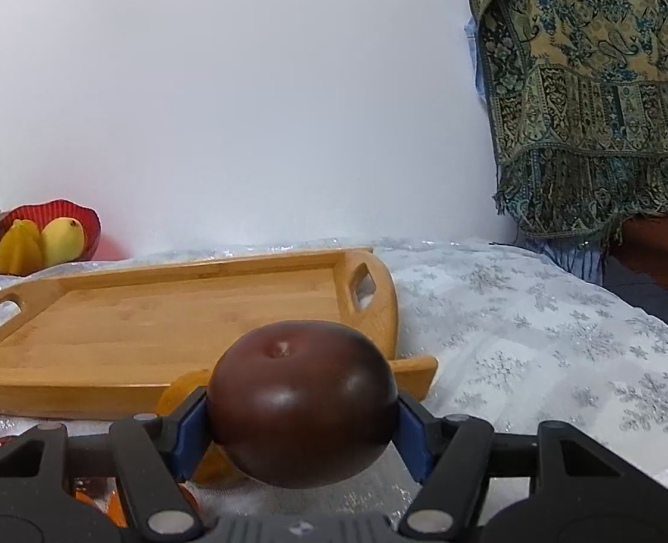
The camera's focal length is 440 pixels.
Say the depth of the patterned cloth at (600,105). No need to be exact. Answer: 0.64 meters.
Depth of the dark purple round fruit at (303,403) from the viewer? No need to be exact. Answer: 0.11 meters.
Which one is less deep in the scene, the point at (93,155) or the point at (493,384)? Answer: The point at (493,384).
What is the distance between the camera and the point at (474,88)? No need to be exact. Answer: 0.73 meters.
